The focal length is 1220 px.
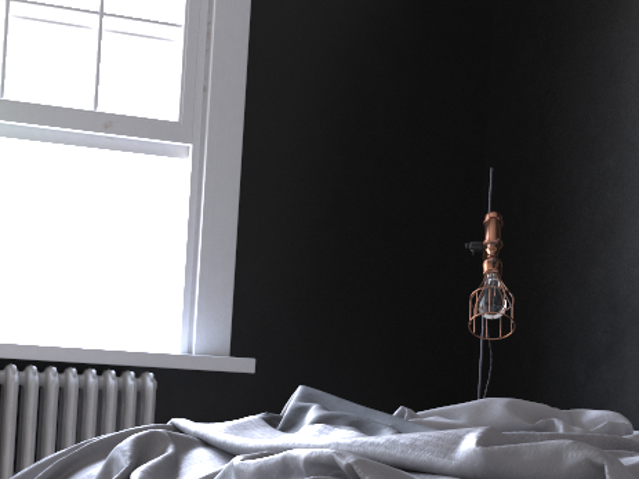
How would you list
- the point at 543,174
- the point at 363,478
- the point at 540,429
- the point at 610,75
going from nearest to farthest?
1. the point at 363,478
2. the point at 540,429
3. the point at 610,75
4. the point at 543,174

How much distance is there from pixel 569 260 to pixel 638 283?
523 millimetres

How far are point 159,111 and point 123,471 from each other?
3.57m

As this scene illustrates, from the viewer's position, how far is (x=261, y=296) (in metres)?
5.99

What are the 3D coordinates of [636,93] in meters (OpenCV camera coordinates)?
(1.35, -0.62, 5.43)

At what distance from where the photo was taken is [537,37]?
6.21 metres

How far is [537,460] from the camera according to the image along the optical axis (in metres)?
1.81

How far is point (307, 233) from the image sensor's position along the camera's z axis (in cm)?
611

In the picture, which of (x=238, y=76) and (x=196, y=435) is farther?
(x=238, y=76)

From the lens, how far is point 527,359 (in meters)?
5.96

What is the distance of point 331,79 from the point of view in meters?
6.23

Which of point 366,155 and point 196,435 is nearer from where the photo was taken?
point 196,435

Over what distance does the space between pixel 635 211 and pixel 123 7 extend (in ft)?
8.14

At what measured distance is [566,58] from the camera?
595 cm

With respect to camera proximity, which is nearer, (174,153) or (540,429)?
(540,429)

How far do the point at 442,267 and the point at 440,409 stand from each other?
3.09 metres

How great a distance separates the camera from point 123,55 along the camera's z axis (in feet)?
18.8

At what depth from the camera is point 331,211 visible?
617 cm

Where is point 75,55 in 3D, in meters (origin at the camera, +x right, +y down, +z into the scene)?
(-1.12, -0.84, 5.64)

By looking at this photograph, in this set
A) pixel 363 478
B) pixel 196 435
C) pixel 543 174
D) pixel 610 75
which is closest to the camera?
pixel 363 478

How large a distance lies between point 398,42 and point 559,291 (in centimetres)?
156

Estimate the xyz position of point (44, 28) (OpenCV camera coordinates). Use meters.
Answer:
(-1.25, -0.95, 5.59)

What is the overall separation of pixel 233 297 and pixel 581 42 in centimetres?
201
